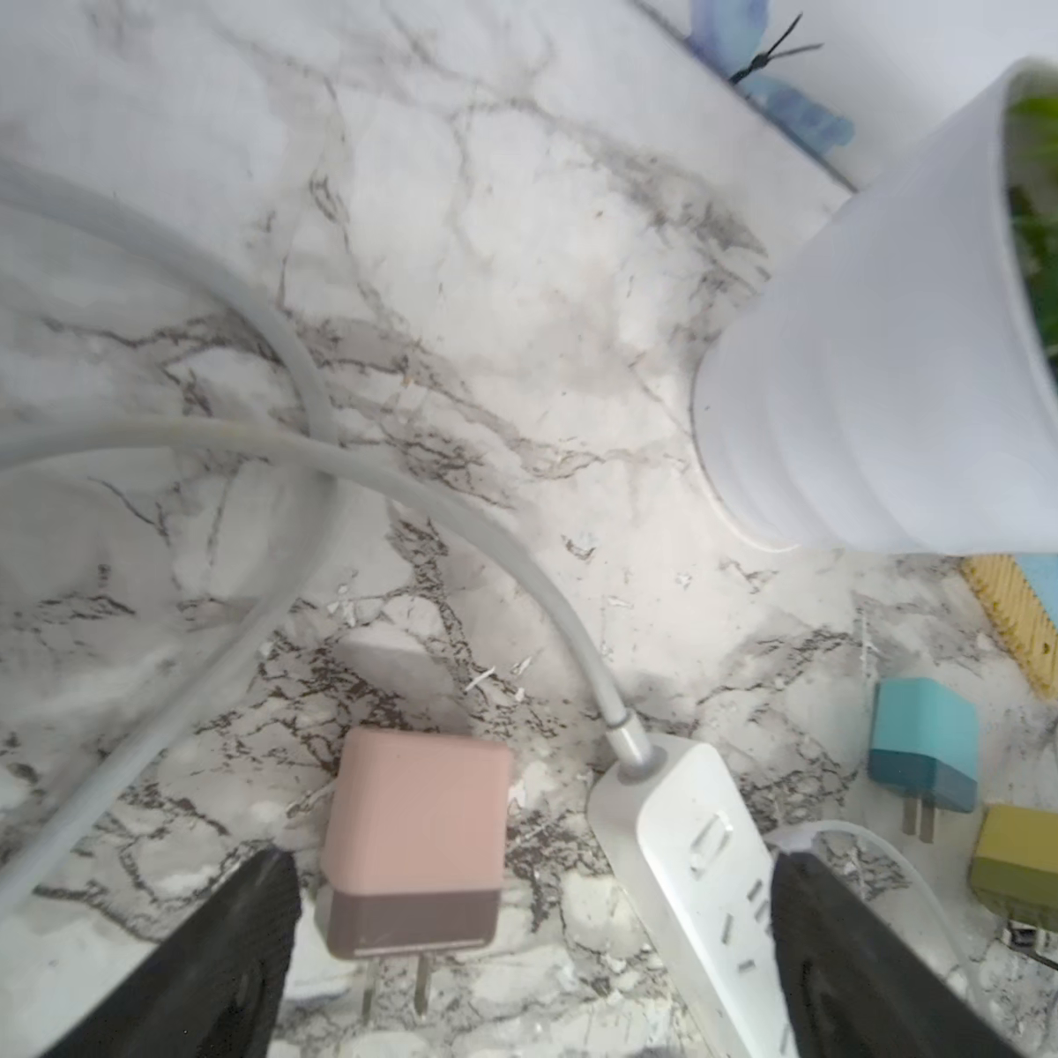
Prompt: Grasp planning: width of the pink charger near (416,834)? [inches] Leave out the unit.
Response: 1.7

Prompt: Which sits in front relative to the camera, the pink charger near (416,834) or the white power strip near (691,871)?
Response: pink charger

